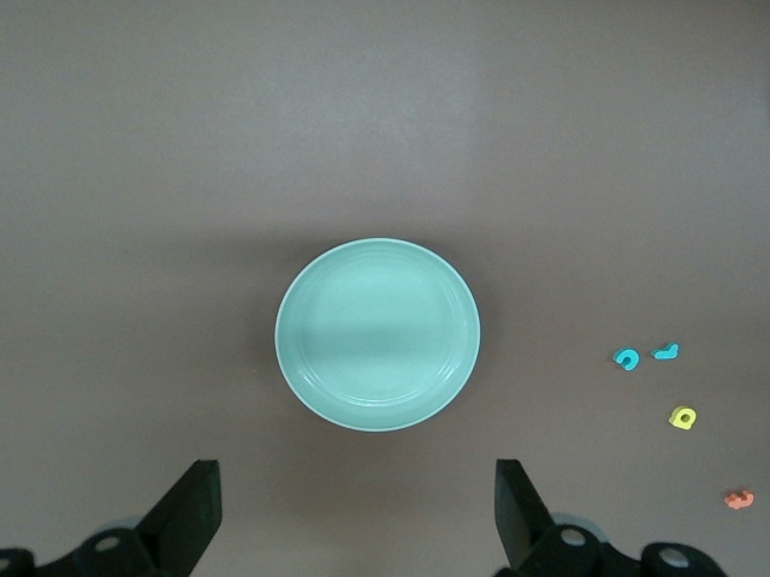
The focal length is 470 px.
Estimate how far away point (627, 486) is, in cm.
55.0
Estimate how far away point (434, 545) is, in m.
0.550
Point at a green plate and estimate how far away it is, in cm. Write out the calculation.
Location: (378, 333)
Edges: (276, 334), (479, 334)
Size in pixels = 479 − 276 = 203 px
Physical size ≈ 19.7 cm
Distance from the camera = focal length × physical size ÷ size in pixels = 470 × 19.7 ÷ 203 = 45.6 cm
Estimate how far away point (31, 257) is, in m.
0.431
